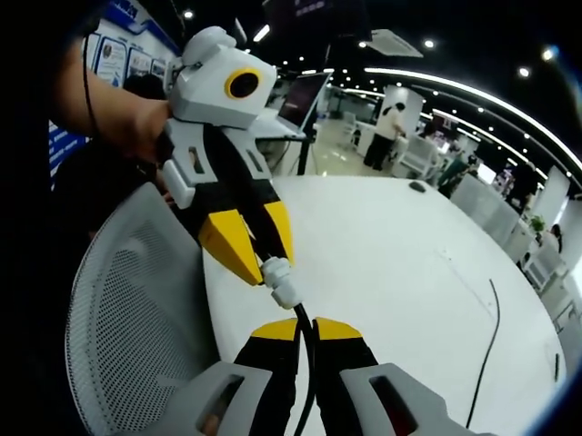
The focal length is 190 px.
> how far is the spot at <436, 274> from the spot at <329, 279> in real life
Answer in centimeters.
Around 29.5 cm.
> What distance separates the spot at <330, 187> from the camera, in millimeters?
Around 649 mm.
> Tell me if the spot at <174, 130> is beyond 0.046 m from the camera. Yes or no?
Yes.
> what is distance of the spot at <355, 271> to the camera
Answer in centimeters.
Around 36.3 cm.
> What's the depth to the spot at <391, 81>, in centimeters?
Around 425.9 cm.
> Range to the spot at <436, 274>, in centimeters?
Around 38.2 cm.
